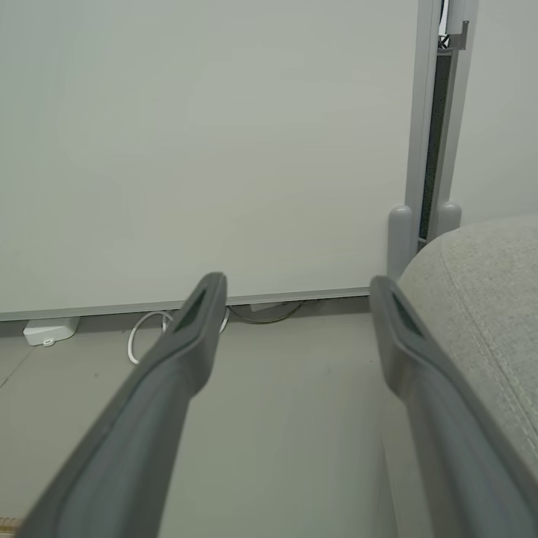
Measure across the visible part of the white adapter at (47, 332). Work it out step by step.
Real span ≈ 10.0 cm
Edge pixels: (24, 334), (75, 330)
Apparent span = √((75 − 24)² + (334 − 330)²) = 51 px
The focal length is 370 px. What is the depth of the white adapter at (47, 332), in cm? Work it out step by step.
Distance from the camera = focal length × real span / apparent span = 370 × 10.0 / 51 = 72.5 cm
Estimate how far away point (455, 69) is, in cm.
50.6
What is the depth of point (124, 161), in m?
0.57
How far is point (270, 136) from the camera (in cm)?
55.0
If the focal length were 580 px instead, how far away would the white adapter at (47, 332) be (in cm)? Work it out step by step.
Distance from the camera = focal length × real span / apparent span = 580 × 10.0 / 51 = 113.7 cm
